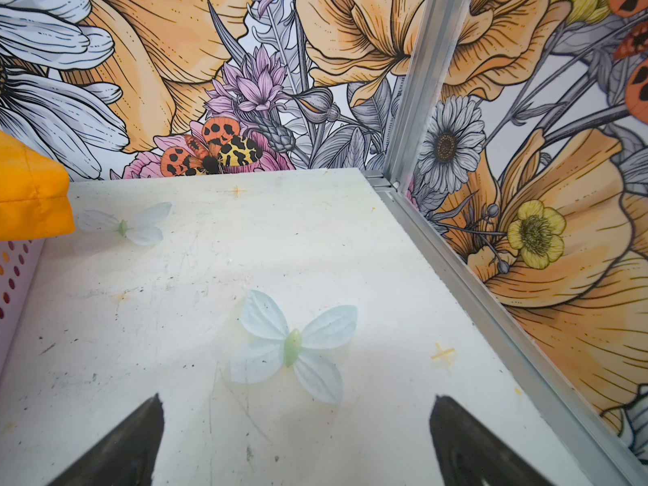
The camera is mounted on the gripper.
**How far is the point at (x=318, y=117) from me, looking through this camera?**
I'd say 42.5 centimeters.

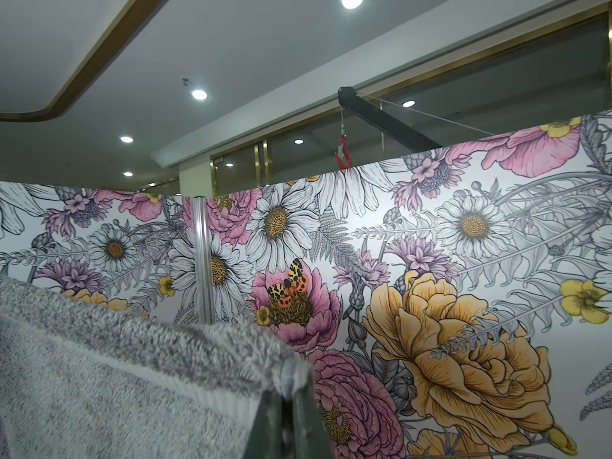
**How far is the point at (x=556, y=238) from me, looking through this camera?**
I'd say 47.1 centimeters.

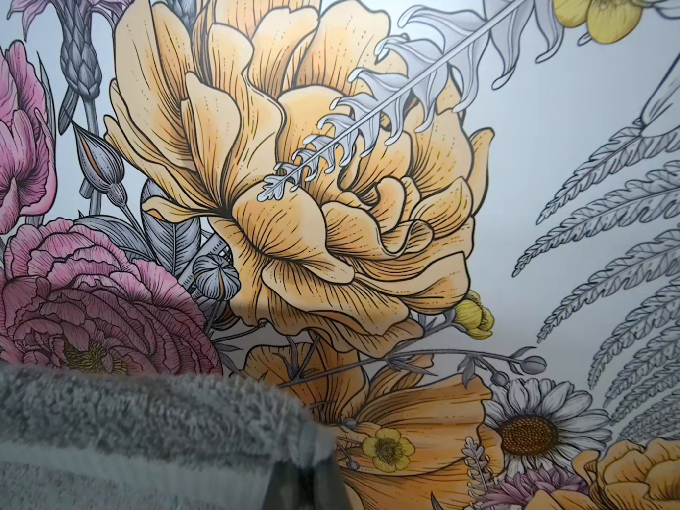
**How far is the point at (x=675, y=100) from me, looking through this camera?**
I'd say 24.3 centimeters.

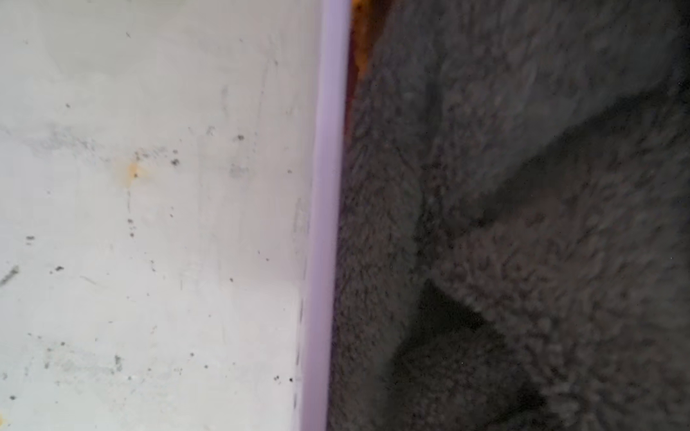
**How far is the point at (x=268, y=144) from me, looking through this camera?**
I'd say 17.9 centimeters.

